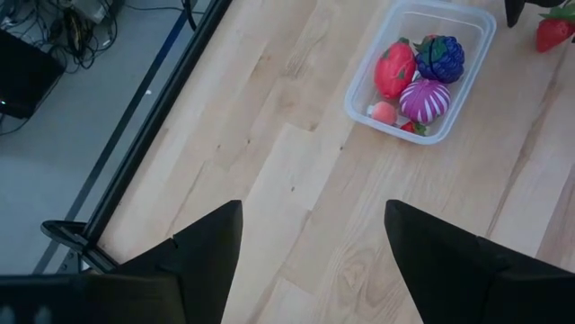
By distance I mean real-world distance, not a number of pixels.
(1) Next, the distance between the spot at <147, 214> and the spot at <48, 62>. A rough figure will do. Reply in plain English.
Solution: 2295 millimeters or so.
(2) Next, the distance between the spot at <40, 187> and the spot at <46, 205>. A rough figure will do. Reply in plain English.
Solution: 144 millimeters or so.
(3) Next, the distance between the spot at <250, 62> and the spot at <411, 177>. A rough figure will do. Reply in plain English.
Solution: 301 millimeters or so.
